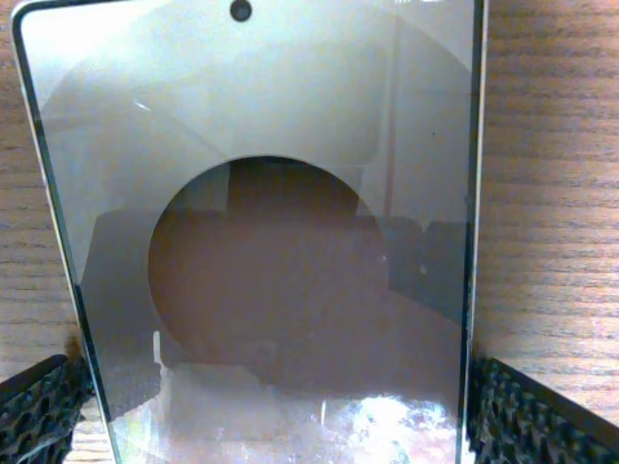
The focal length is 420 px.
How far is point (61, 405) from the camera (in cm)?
9.2
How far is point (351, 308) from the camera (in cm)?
8.5
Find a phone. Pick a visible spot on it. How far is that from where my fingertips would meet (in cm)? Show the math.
Where the fingertips would meet: at (271, 380), depth: about 9.5 cm
Phone: at (255, 126), depth: about 7.4 cm
Ahead = object depth - fingertip depth = 7.4 - 9.5 = -2.1 cm
Right of the fingertips: about -0.2 cm
Down from the fingertips: about -5.2 cm
Total distance = sqrt(ahead^2 + right^2 + down^2) = sqrt((-2.1)^2 + (-0.2)^2 + (-5.2)^2) = 5.6 cm
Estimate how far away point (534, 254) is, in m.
0.088
